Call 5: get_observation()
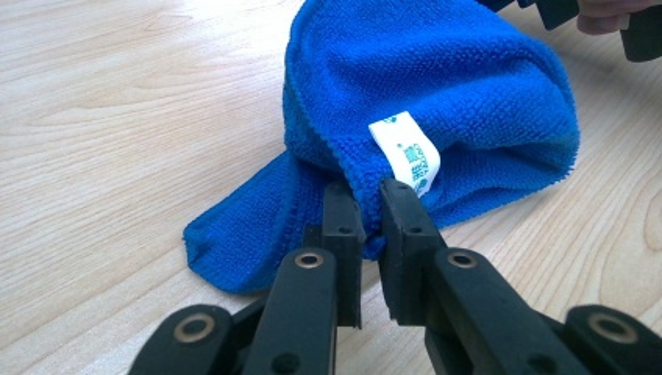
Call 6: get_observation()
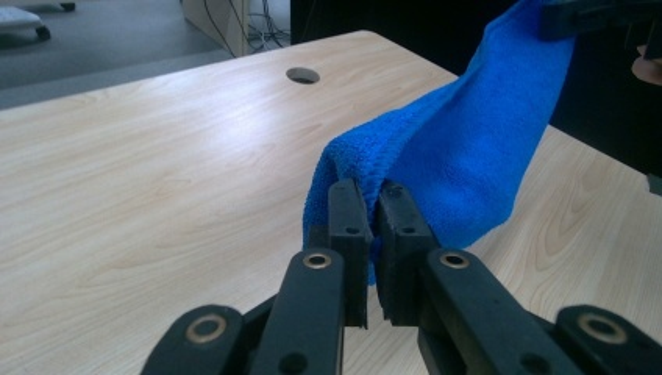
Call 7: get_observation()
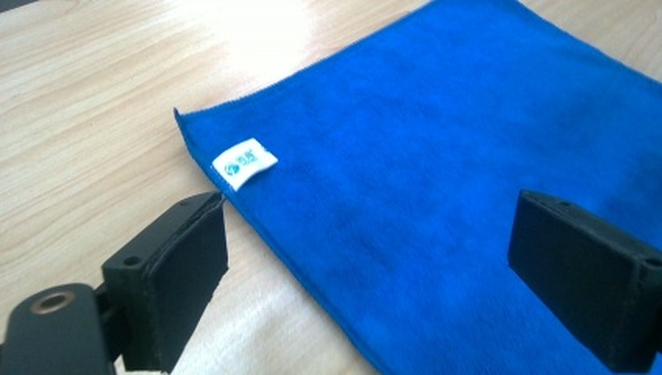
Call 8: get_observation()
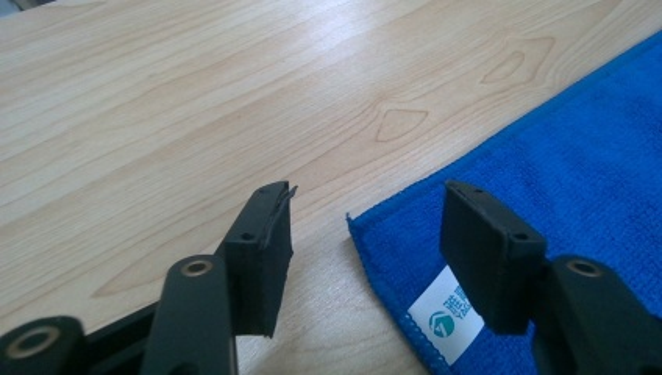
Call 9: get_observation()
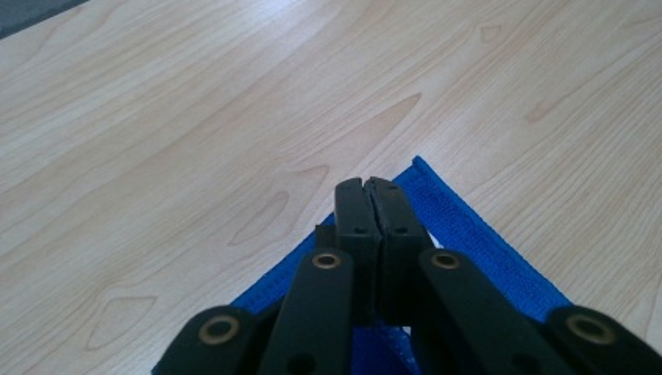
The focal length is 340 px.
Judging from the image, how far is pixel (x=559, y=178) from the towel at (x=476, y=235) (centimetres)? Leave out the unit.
6.4
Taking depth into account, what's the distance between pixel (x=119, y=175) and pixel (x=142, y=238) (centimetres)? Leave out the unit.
3.7
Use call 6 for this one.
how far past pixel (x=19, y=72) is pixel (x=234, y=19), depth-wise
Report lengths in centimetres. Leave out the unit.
35.1
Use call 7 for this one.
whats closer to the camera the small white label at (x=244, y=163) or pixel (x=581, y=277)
pixel (x=581, y=277)
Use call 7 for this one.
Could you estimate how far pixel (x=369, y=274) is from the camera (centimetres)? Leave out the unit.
16.9
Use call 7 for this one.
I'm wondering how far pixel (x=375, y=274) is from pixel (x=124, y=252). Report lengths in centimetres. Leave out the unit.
12.4
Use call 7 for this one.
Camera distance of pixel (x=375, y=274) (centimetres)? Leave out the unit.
16.9
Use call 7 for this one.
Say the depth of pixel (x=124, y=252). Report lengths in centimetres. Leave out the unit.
6.6
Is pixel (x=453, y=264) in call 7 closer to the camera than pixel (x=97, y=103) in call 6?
yes
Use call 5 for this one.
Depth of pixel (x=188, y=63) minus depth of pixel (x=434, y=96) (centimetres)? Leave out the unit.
8.3
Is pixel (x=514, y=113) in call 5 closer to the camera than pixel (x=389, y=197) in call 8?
yes
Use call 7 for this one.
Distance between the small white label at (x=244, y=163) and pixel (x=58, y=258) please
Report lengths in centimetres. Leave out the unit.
10.0
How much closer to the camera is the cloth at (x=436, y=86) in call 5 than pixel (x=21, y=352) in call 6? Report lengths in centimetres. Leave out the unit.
7.7
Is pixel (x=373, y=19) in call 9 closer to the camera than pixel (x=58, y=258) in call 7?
no
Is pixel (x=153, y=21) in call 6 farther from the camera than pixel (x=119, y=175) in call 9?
yes
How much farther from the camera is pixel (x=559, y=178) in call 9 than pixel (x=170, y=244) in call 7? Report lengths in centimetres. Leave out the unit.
10.9
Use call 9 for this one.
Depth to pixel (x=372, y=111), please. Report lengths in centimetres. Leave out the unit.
19.0
